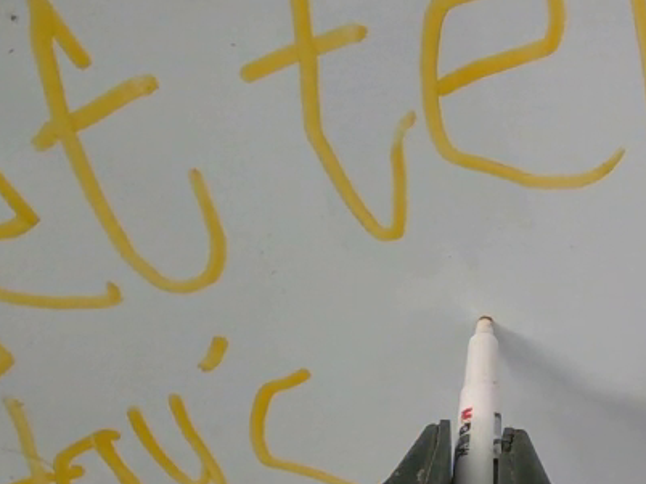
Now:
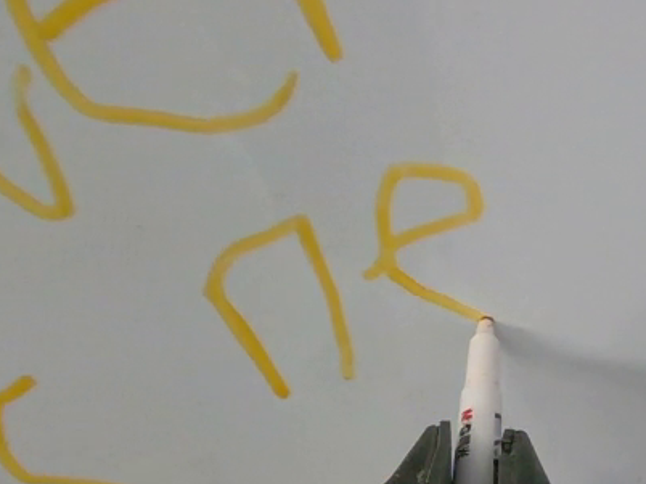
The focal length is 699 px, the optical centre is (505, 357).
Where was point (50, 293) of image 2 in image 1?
[356, 299]
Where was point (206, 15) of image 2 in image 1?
[568, 88]
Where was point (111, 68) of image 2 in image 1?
[478, 120]
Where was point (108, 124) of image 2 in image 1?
[458, 164]
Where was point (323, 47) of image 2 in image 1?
out of view
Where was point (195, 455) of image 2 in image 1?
hidden
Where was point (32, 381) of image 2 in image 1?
[311, 375]
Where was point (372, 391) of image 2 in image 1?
[590, 423]
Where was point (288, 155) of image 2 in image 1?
[592, 209]
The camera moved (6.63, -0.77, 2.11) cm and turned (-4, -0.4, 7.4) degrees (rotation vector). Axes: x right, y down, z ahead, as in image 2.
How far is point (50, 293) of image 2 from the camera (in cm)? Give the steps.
Match in image 1: (356, 299)
Lens distortion: small
Without the rotation = (356, 299) rotated by (4, 0.4, -7.4) degrees = (351, 269)
Parallax in x = 351 − 50 = 301 px
Pixels from centre = 351 − 505 = -154 px
Depth = (focal length × move right − pixels from centre × move ahead) / parallax = (699 × 6.63 − (-154) × 2.11) / 301 = (4634.37 − (-324.94)) / 301 = 4959.31 / 301 = 16.5 cm
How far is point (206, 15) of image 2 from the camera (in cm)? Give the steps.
Match in image 1: (568, 88)
Lens distortion: small
Without the rotation = (568, 88) rotated by (4, 0.4, -7.4) degrees = (535, 24)
Parallax in x = 535 − 206 = 329 px
Pixels from centre = 535 − 505 = 30 px
Depth = (focal length × move right − pixels from centre × move ahead) / parallax = (699 × 6.63 − 30 × 2.11) / 329 = (4634.37 − 63.3) / 329 = 4571.07 / 329 = 13.9 cm
